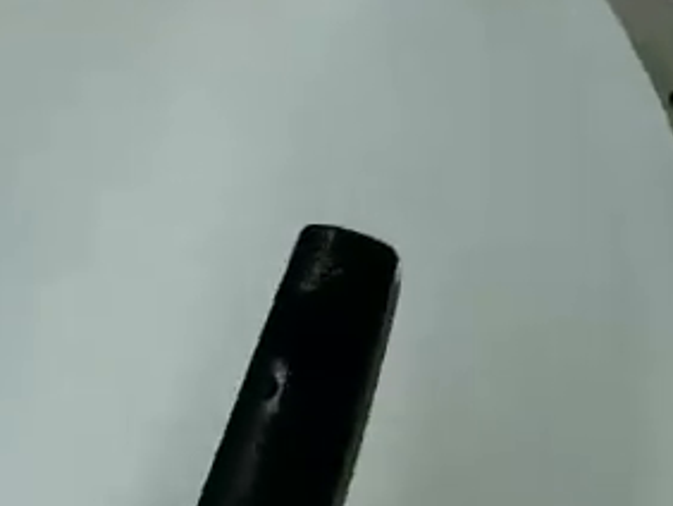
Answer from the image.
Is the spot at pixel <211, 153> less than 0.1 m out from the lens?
no
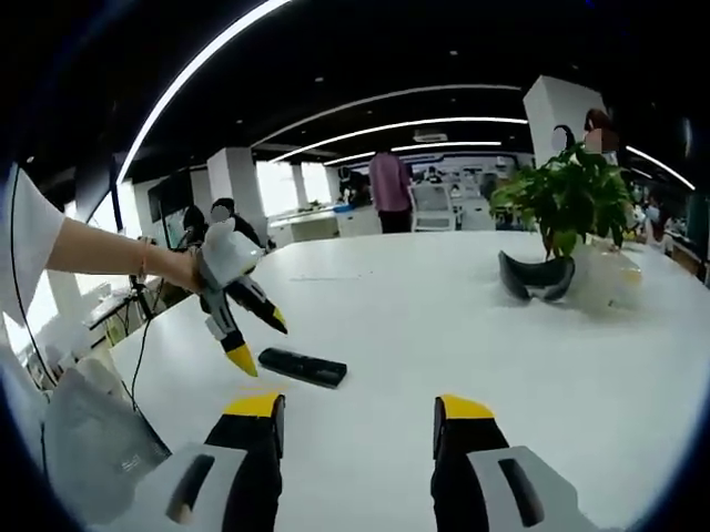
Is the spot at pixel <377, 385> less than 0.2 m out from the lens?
no
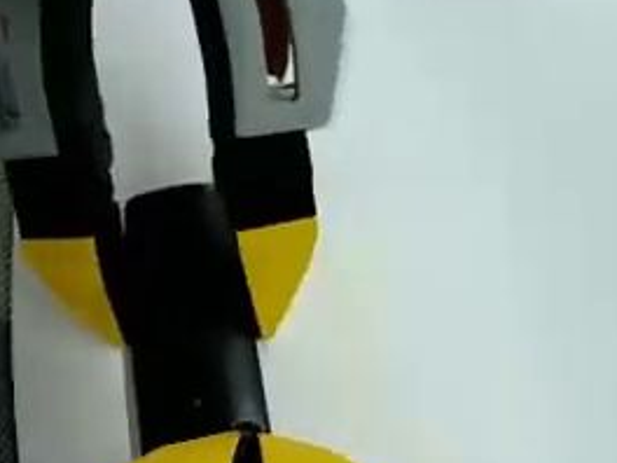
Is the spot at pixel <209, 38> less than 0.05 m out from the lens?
no
